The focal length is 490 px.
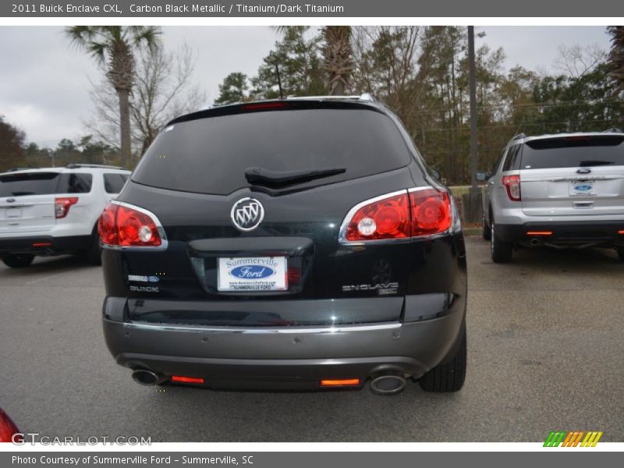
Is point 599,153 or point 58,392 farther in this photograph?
point 599,153

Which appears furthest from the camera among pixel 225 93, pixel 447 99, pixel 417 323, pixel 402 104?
pixel 225 93

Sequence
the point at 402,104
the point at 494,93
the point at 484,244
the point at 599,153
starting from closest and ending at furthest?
1. the point at 599,153
2. the point at 484,244
3. the point at 402,104
4. the point at 494,93

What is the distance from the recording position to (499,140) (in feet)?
58.3

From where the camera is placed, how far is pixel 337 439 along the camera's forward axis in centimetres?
255

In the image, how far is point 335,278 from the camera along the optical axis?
7.03 feet

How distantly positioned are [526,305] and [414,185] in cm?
328

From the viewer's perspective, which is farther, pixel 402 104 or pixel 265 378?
pixel 402 104

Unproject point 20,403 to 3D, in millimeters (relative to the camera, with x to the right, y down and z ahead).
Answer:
(-1831, 1066, 3086)

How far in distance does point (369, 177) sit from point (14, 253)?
7985 millimetres

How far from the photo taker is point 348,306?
6.96 ft

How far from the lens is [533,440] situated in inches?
96.1

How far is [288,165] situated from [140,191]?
76cm

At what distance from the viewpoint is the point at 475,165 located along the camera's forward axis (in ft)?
36.6

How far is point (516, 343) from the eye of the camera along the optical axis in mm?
3811

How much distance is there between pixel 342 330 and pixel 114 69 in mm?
18057

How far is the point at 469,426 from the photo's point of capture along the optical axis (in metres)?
2.59

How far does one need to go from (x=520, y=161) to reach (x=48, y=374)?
548 centimetres

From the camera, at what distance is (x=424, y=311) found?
84.8 inches

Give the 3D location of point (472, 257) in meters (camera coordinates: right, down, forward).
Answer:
(2.53, 0.36, 7.75)

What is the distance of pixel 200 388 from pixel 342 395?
1.07 m

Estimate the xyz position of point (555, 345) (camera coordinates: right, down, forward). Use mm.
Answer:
(1852, 845, 3730)
